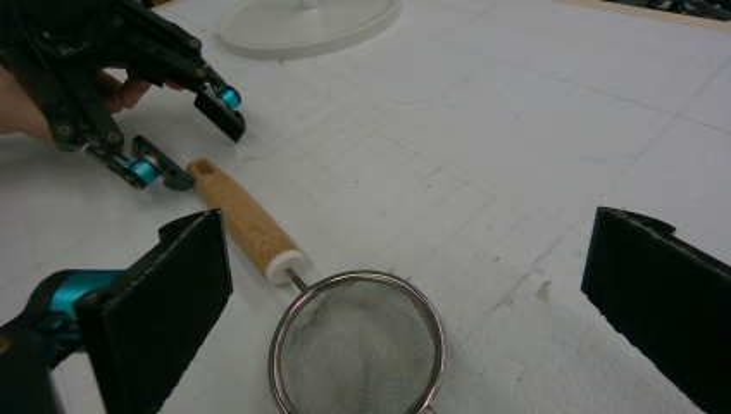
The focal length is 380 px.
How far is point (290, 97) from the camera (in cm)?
30.9
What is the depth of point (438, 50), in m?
0.328
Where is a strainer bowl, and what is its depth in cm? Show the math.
Pixel: (359, 344)
Edges: (271, 341), (443, 341)
Apparent size = 443 - 271 = 172 px
Actual size: about 7.1 cm
Distance = focal length * actual size / apparent size = 380 * 7.1 / 172 = 15.7 cm
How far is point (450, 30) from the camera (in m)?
0.355
